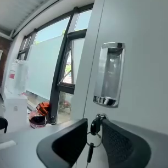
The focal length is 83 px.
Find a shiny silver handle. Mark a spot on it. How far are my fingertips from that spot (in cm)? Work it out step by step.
Where the fingertips would meet: pixel (91, 118), depth ≈ 10.7 cm
Shiny silver handle: pixel (109, 75), depth ≈ 12.9 cm
Forward = object depth − fingertip depth = 12.9 − 10.7 = 2.2 cm
Right of the fingertips ≈ 2.8 cm
Down from the fingertips ≈ -5.9 cm
Distance = √(forward² + right² + down²) = √(2.2² + 2.8² + (-5.9)²) = 6.9 cm
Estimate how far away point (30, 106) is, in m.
1.532
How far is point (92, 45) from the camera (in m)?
0.153
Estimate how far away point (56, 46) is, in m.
1.397
